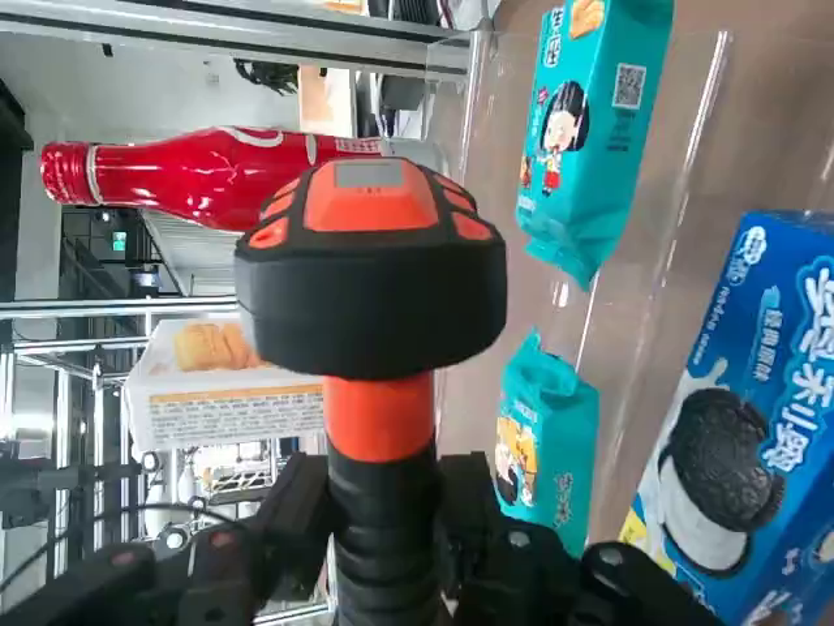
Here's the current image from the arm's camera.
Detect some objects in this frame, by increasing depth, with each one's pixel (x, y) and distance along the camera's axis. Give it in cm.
- blue cookie box: [773, 296], 16.6 cm
- teal snack package: [600, 64], 18.4 cm
- teal snack package: [547, 417], 22.5 cm
- red bottle: [213, 178], 23.1 cm
- white biscuit box: [196, 382], 24.2 cm

